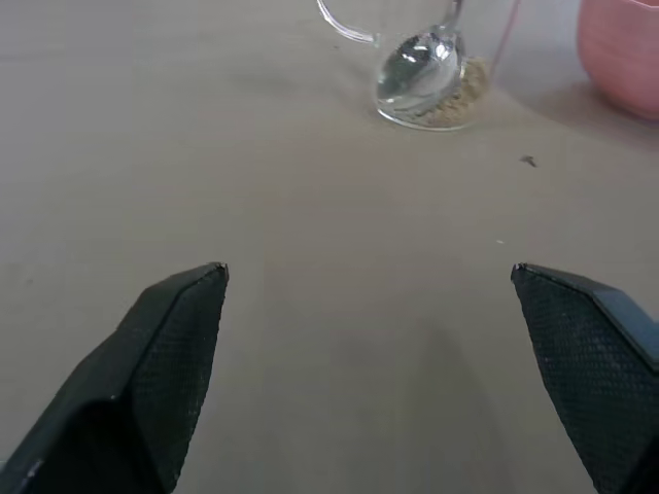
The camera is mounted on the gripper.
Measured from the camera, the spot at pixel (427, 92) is 20 cm away.
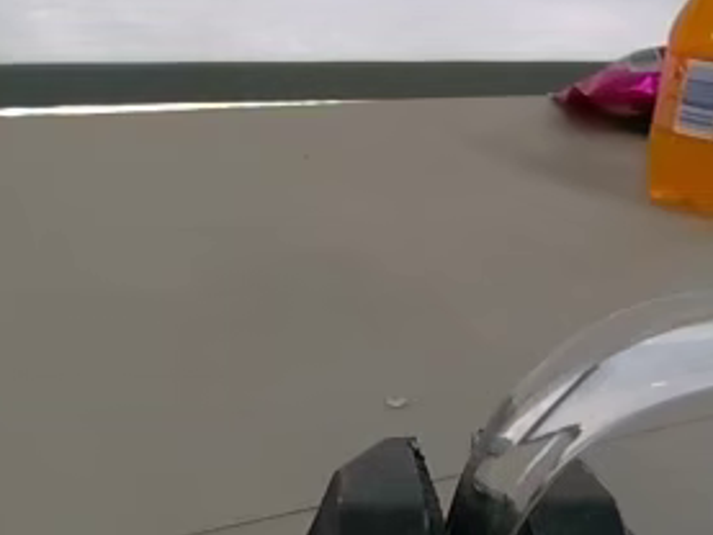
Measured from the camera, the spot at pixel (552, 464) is 8 cm away.
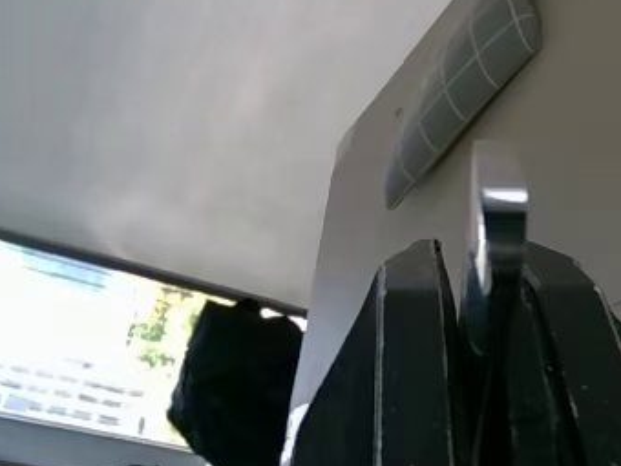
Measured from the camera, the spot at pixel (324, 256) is 86 cm away.
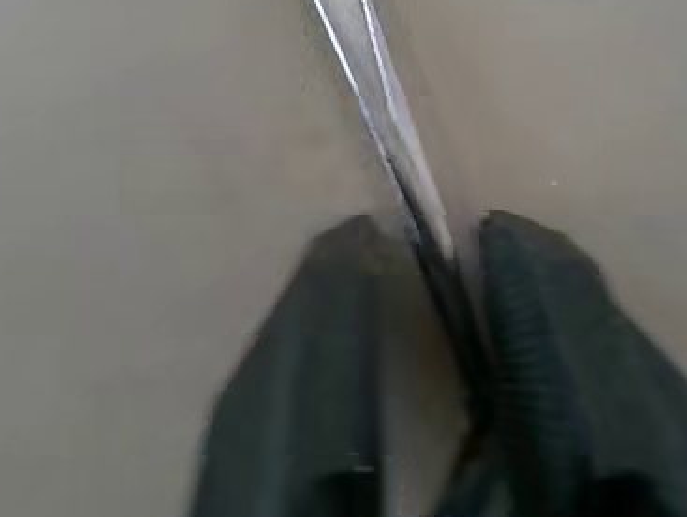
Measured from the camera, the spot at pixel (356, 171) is 10 cm away.
